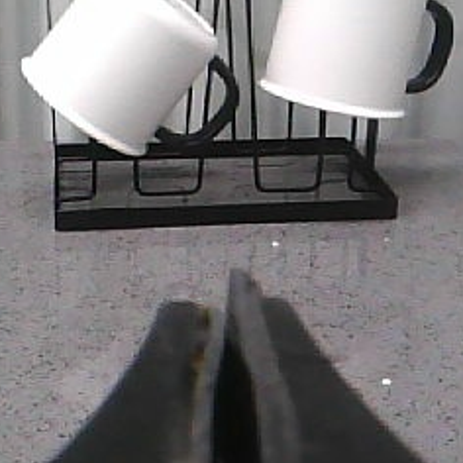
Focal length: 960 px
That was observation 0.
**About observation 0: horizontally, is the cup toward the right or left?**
Left

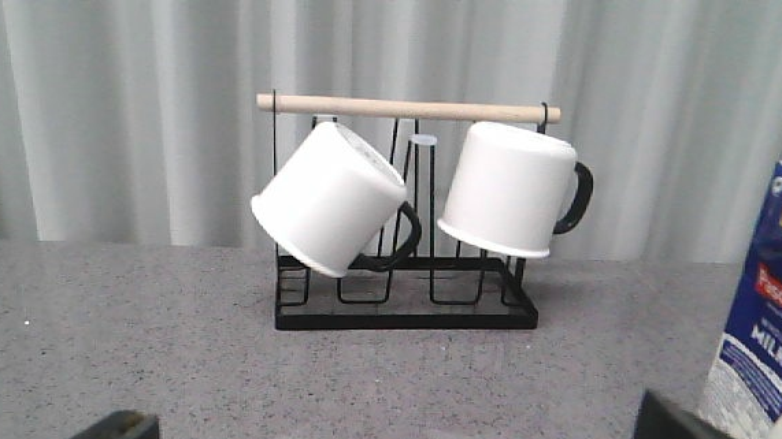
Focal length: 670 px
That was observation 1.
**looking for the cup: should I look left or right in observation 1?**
Right

